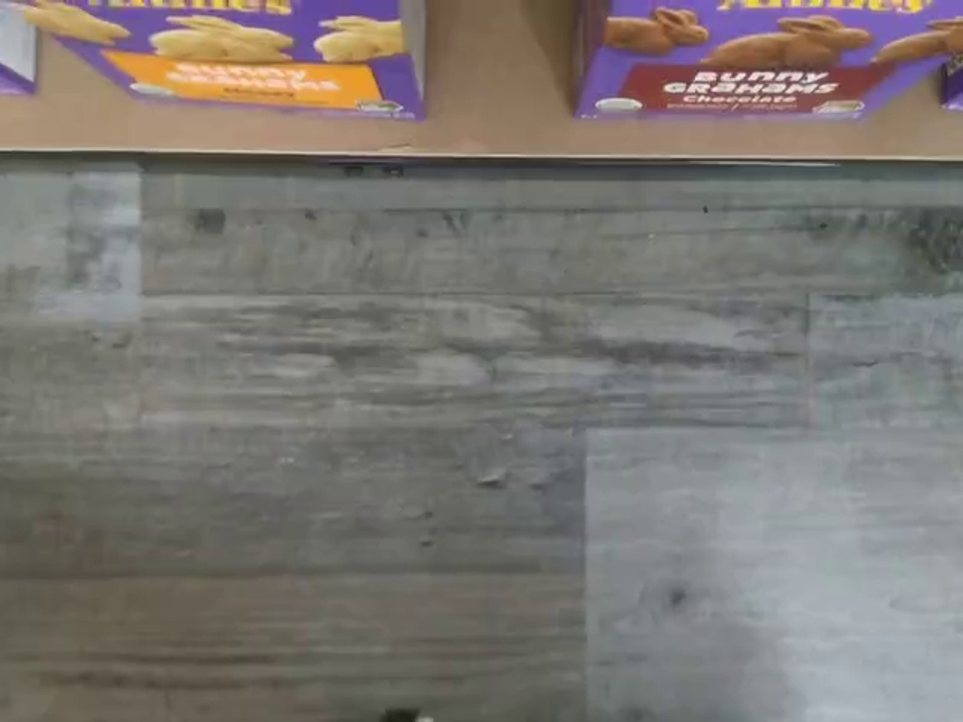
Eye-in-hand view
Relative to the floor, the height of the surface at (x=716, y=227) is 0.0cm.
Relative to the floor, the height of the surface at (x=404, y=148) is 6.7cm.
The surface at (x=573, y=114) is 7.2cm above the floor.
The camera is 50.9cm above the floor.
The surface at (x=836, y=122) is 7.2cm above the floor.
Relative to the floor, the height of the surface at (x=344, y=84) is 12.6cm.
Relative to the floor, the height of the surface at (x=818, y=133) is 7.1cm.
